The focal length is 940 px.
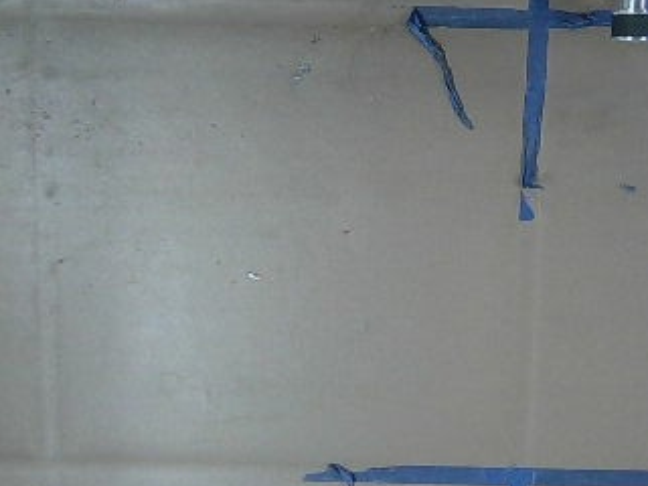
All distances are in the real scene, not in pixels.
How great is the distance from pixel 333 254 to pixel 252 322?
5.6 centimetres

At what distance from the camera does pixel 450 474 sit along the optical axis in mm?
502

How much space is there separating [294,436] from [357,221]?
11.9cm

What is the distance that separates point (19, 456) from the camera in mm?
524

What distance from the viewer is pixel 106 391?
0.51 meters

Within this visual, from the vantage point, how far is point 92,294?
504mm

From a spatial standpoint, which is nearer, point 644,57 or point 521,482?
point 644,57

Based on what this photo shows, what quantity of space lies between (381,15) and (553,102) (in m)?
0.10

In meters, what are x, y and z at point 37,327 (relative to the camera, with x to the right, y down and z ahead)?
(-0.147, 0.043, 0.510)

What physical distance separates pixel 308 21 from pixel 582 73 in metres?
0.14

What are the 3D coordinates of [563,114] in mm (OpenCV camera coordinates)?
(120, -64, 462)

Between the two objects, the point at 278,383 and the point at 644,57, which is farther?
the point at 278,383

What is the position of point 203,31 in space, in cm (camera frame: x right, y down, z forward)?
(-6.0, -10.6, 47.2)

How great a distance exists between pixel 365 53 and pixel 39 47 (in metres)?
0.16

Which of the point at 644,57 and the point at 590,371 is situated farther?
the point at 590,371

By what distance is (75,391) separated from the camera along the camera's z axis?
51.4 centimetres

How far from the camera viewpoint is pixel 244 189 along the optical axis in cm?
48.6

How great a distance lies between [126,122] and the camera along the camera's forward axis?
0.48 meters

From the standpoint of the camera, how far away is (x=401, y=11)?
0.46 metres

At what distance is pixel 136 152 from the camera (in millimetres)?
487

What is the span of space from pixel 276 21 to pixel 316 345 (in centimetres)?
16.7
